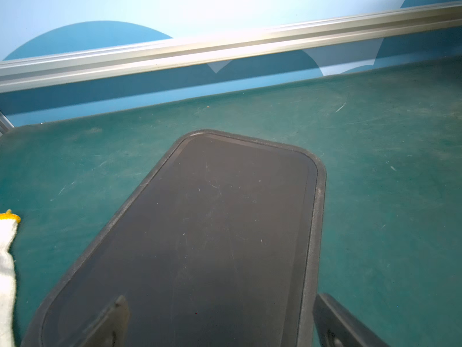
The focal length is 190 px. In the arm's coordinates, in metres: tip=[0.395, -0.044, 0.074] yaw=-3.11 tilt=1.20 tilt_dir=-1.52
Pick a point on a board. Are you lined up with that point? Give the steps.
Board: at (217, 225)
Spot straight below the gripper: (226, 318)
Error right in the picture ≈ -0.008 m
Error up in the picture ≈ 0.071 m
Picture right, in the arm's axes = (cos(yaw), sin(yaw)) = (cos(-3.11), sin(-3.11)) = (-1.000, -0.032)
Picture up, in the arm's axes = (-sin(yaw), cos(yaw)) = (0.032, -1.000)
Move = error right · picture right + error up · picture up = -0.008 · (-1.000, -0.032) + 0.071 · (0.032, -1.000) = (0.010, -0.071) m
Target = tip + move = (0.395, -0.044) + (0.010, -0.071) = (0.405, -0.115) m
Length of the move = √(0.010² + (-0.071)²) = 0.072 m
Lined up (within 0.02 m)? 0.072 ≥ 0.02, so no
